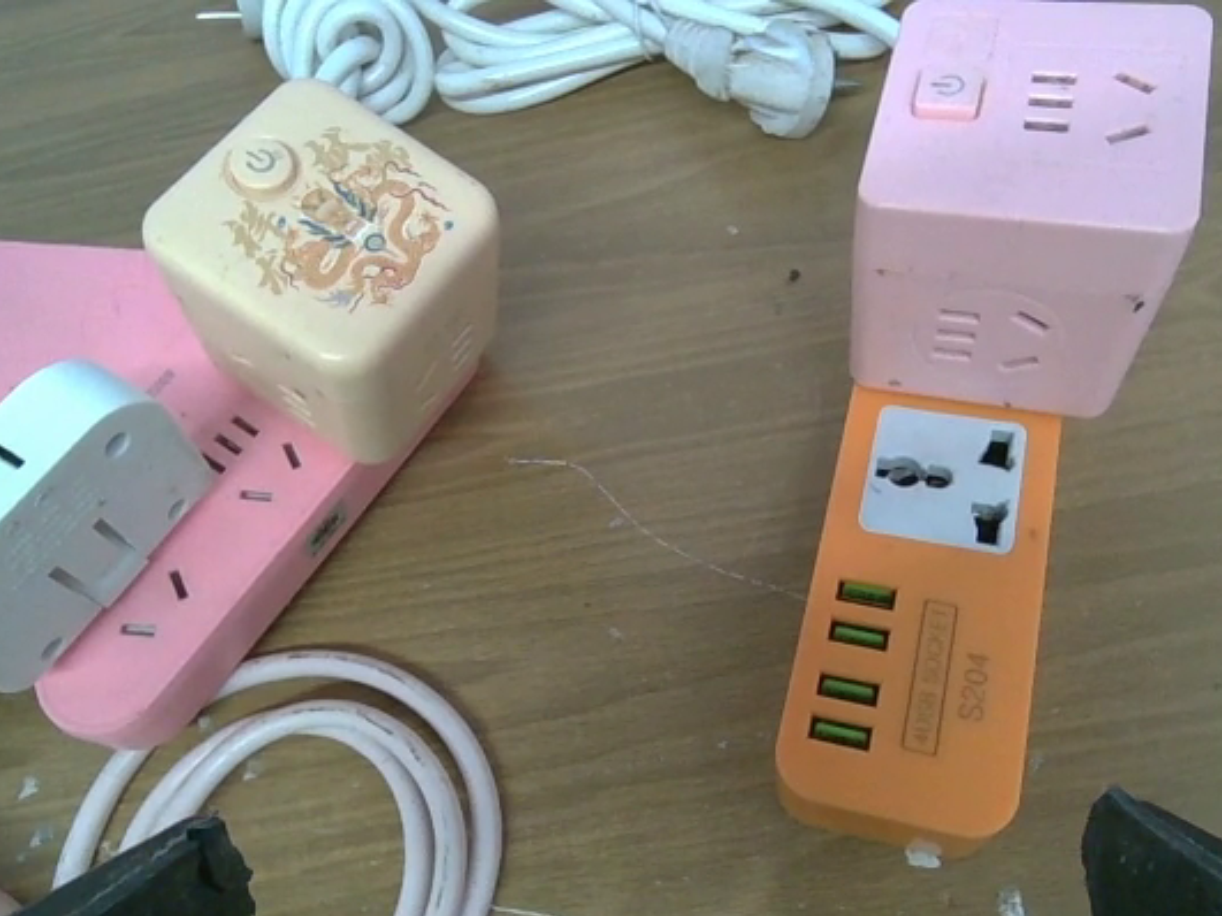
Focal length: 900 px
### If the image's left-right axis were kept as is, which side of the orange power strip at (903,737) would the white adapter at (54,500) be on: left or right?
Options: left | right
left

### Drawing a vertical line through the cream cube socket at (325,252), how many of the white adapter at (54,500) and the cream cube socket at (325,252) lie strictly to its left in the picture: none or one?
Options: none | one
one

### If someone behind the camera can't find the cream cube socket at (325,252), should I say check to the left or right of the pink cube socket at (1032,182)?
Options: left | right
left

